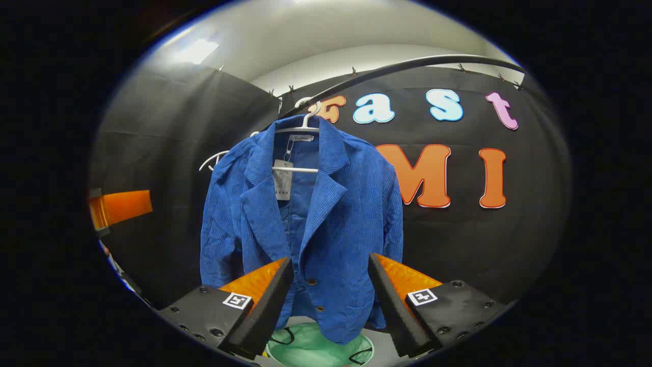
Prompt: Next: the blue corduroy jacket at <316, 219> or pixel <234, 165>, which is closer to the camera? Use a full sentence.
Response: Looking at the blue corduroy jacket at <316, 219> and pixel <234, 165>, what sits nearer the lens is the blue corduroy jacket at <316, 219>.

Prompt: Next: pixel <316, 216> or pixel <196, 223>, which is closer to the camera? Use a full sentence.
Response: Looking at pixel <316, 216> and pixel <196, 223>, what sits nearer the lens is pixel <316, 216>.

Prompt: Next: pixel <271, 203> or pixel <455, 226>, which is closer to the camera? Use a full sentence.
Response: Looking at pixel <271, 203> and pixel <455, 226>, what sits nearer the lens is pixel <271, 203>.

